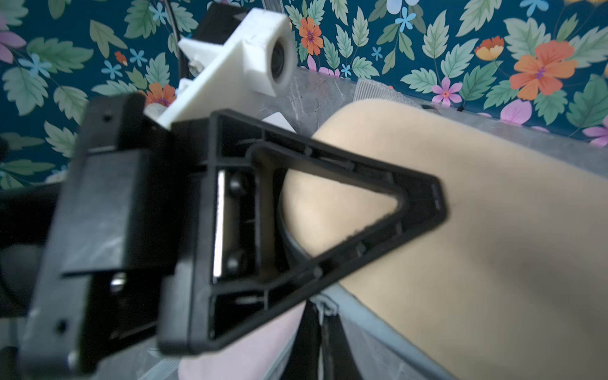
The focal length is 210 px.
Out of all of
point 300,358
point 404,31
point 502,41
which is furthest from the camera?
point 404,31

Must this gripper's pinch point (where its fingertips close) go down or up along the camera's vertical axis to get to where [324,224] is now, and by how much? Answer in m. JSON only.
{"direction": "up", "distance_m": 0.036}

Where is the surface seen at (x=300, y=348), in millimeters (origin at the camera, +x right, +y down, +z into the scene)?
(-4, 48, 67)

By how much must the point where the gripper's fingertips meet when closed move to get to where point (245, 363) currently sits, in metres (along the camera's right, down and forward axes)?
(-0.068, 0.114, 0.114)

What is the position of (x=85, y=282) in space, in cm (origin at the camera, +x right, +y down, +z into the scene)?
(-5.6, 2.2, 5.2)

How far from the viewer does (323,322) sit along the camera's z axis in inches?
2.97

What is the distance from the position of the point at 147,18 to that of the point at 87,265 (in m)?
0.58

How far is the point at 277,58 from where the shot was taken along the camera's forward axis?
0.12m

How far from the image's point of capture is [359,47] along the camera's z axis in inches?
19.39

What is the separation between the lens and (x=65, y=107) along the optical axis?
1.343 feet

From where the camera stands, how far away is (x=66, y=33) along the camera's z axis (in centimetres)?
37.2

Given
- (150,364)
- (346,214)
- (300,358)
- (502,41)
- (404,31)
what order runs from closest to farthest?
1. (300,358)
2. (346,214)
3. (150,364)
4. (502,41)
5. (404,31)

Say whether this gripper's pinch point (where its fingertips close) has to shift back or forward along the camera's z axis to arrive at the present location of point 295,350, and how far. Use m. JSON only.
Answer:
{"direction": "back", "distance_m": 0.028}

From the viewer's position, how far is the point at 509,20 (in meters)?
0.31

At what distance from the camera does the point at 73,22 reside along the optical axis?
1.218ft

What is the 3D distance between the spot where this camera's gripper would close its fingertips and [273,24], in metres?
0.13

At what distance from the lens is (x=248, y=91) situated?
4.56 inches

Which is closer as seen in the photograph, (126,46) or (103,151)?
(103,151)

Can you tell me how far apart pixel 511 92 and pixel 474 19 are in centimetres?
13.0

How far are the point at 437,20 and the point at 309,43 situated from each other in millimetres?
317

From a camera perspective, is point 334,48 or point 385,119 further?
point 334,48

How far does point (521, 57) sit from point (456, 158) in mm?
399

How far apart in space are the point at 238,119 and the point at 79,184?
50 millimetres

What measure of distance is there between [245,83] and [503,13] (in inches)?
16.48

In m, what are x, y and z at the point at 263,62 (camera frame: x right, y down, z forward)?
(-0.025, -0.056, 0.105)

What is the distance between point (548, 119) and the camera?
1.149 feet

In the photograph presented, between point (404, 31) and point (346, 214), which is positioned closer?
point (346, 214)
